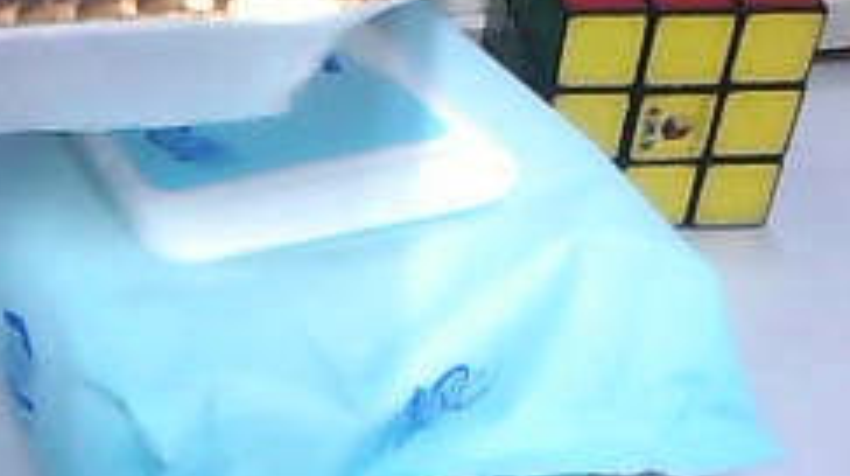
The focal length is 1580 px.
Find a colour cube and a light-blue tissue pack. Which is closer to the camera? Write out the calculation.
Colour cube: pixel (659, 15), depth ≈ 31.7 cm
Light-blue tissue pack: pixel (232, 418), depth ≈ 24.4 cm
Depths: 24.4 < 31.7
Closer: light-blue tissue pack
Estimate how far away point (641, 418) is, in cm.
26.2
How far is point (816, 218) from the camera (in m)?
0.355
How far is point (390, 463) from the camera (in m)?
0.254
